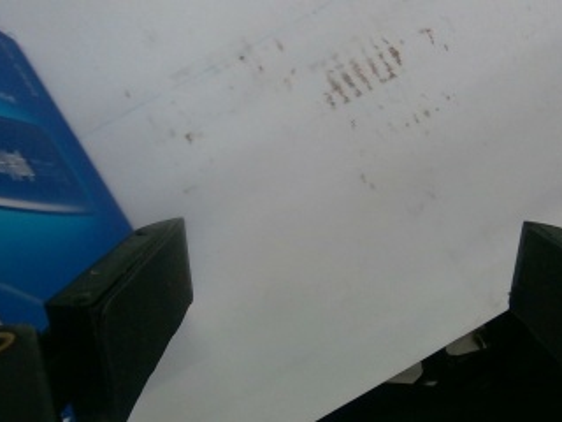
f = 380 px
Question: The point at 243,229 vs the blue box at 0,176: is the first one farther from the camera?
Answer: yes

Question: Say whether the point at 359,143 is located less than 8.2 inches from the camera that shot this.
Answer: no

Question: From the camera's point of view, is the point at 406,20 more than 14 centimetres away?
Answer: yes

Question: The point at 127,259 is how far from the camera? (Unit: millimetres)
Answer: about 80 millimetres

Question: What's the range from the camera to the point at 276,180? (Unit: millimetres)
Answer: about 312 millimetres

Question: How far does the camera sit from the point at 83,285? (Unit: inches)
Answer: about 2.8 inches

